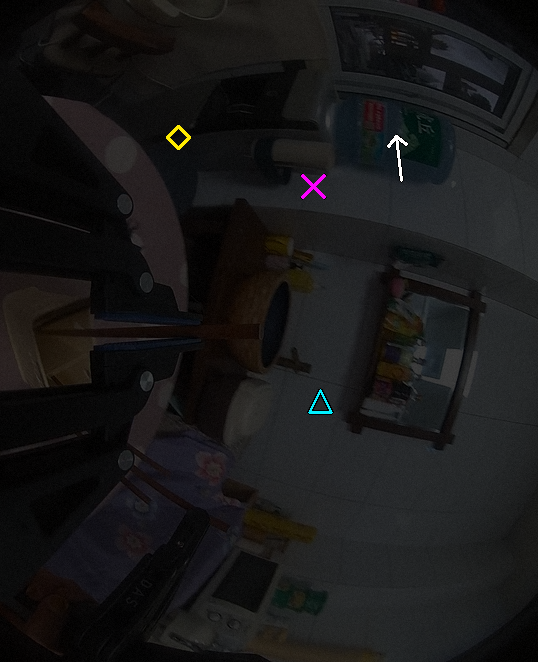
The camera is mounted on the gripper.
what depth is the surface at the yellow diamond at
Approximately 66.5 centimetres
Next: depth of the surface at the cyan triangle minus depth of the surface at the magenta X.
Approximately 36.8 centimetres
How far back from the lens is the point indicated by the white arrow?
Approximately 48.9 centimetres
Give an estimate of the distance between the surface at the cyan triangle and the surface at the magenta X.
Approximately 91.9 centimetres
